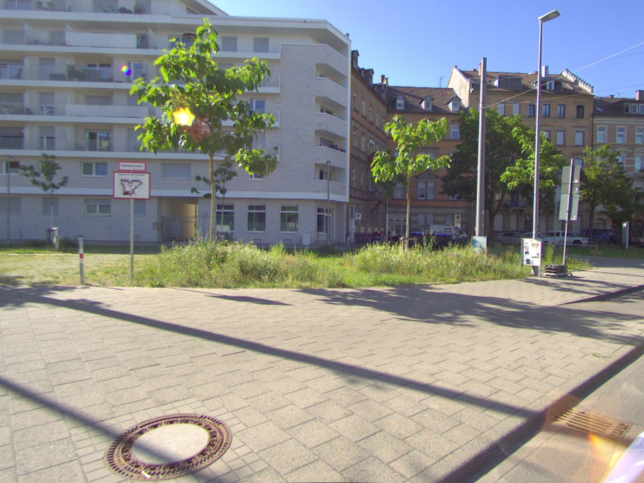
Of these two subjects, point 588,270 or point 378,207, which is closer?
point 588,270

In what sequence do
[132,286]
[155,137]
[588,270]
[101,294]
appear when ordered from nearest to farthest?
1. [101,294]
2. [132,286]
3. [155,137]
4. [588,270]

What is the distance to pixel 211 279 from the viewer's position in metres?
9.04

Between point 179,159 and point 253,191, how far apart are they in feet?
22.3

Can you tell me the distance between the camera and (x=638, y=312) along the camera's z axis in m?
7.52

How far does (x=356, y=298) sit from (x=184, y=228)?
36830 millimetres

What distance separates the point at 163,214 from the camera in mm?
36053

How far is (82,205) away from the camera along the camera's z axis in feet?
113

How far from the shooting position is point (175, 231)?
35661 millimetres

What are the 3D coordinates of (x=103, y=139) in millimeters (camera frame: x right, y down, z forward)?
(-17967, -8068, 33275)

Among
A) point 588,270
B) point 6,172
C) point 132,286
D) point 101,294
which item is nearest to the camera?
point 101,294

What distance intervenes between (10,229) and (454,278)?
126ft

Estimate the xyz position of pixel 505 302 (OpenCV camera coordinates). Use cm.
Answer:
(374, 119, 807)

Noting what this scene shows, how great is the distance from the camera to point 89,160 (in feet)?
112

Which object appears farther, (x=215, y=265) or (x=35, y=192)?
(x=35, y=192)

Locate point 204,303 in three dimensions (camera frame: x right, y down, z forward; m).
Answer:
(-2.02, 1.02, 6.93)

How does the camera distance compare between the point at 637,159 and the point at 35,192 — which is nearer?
the point at 35,192

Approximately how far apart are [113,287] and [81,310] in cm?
220

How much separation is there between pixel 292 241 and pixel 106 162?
16967 mm

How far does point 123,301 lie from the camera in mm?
6802

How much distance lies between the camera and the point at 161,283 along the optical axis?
28.6 feet

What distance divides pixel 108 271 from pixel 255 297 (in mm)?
5395

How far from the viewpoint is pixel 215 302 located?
6.97 meters
